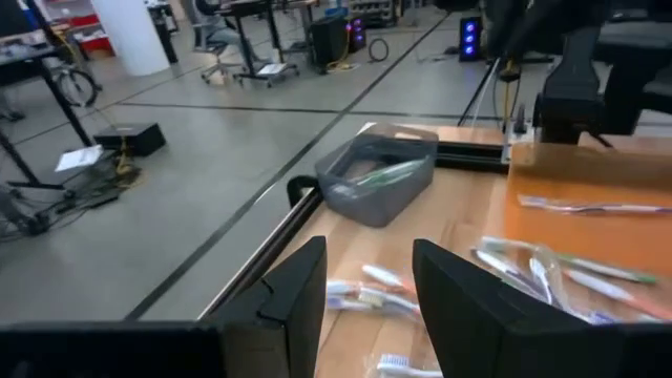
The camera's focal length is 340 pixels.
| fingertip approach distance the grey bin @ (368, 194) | 37.5 cm |
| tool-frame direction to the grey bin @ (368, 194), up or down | down |
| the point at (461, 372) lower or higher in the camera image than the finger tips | lower |
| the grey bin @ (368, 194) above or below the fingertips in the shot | above |
